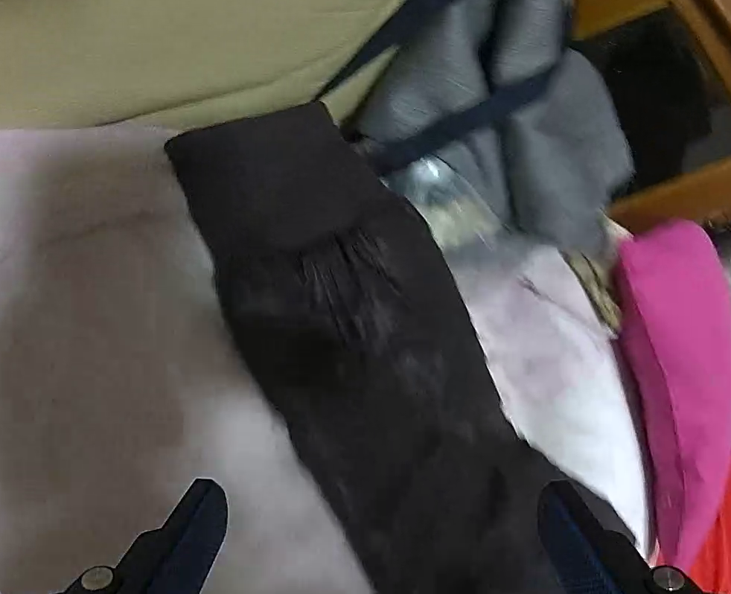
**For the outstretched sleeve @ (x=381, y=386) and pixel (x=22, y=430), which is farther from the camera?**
the outstretched sleeve @ (x=381, y=386)

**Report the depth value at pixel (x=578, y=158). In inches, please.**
10.4 in

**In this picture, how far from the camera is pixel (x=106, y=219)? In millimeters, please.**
156 mm

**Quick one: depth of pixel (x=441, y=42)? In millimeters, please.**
218 mm

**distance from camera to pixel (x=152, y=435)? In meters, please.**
0.139 m

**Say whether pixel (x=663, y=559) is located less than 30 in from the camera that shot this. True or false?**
true

